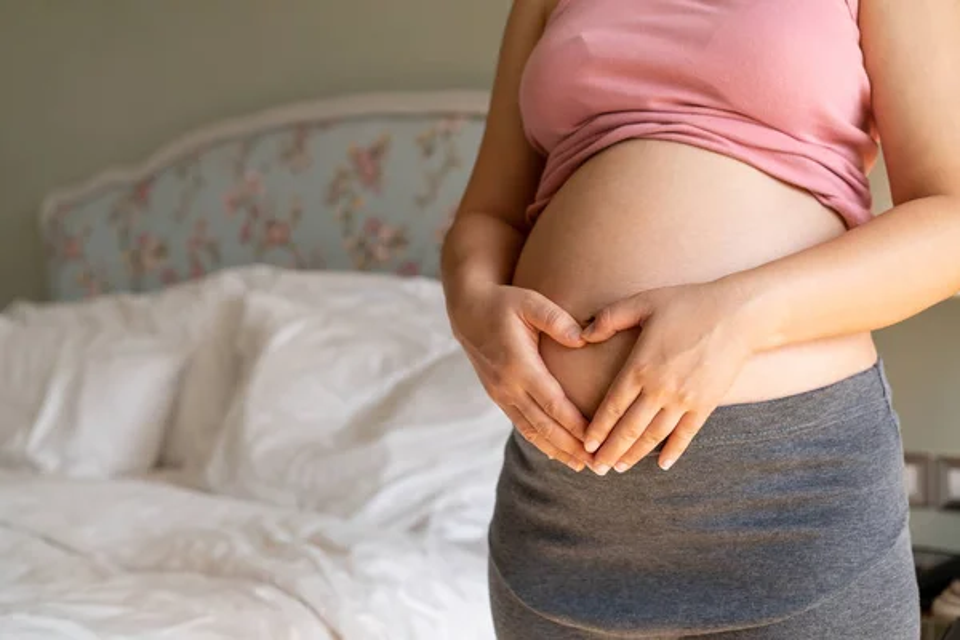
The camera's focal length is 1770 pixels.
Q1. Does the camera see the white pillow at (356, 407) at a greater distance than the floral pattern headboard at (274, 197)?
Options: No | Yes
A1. No

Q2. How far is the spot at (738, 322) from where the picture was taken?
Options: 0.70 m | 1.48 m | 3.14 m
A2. 1.48 m

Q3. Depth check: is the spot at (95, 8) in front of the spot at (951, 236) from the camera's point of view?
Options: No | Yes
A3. No

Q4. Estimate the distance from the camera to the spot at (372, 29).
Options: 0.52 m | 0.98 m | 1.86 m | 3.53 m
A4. 3.53 m

